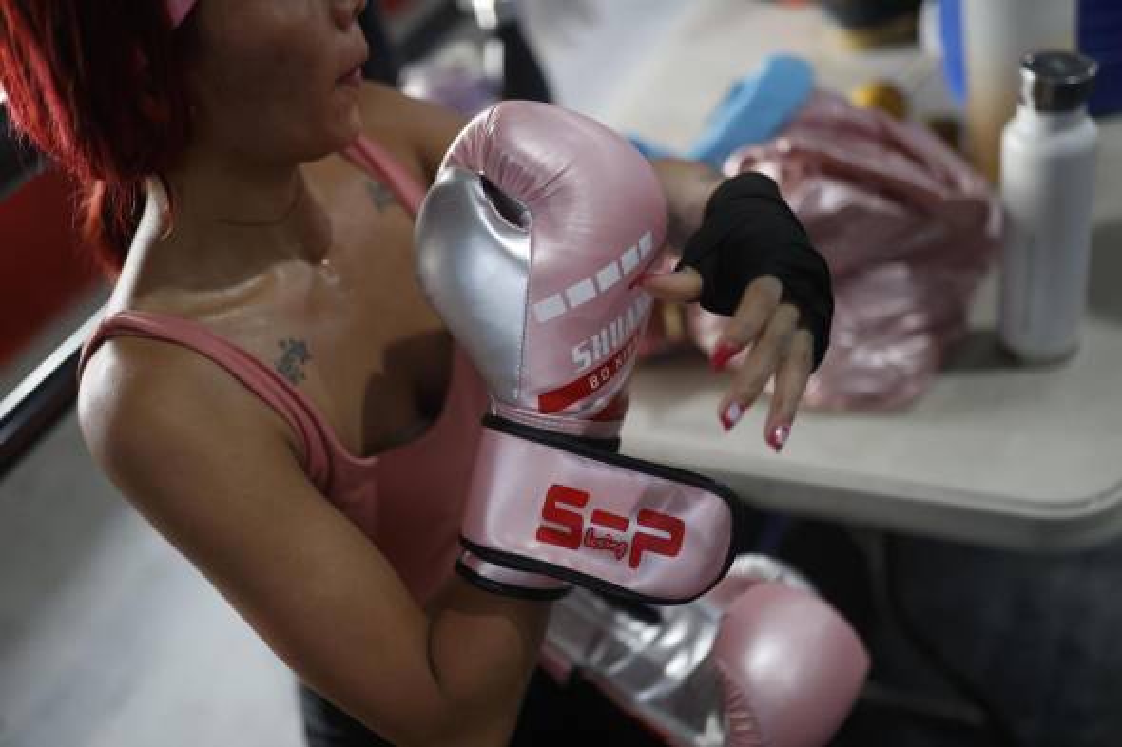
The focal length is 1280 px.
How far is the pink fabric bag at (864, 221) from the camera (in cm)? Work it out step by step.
Edge pixels: (833, 92), (833, 412)
Actual size ~ 28.1 cm
Size in pixels = 412 - 92 = 320 px
Distance = focal length * actual size / size in pixels = 1280 * 28.1 / 320 = 112.4 cm
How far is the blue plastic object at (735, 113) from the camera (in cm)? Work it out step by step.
Edge pixels: (647, 156), (807, 61)
Actual size ~ 17.9 cm
Size in pixels = sqrt((807 - 647)**2 + (156 - 61)**2) = 186 px
Distance = focal length * actual size / size in pixels = 1280 * 17.9 / 186 = 123.2 cm
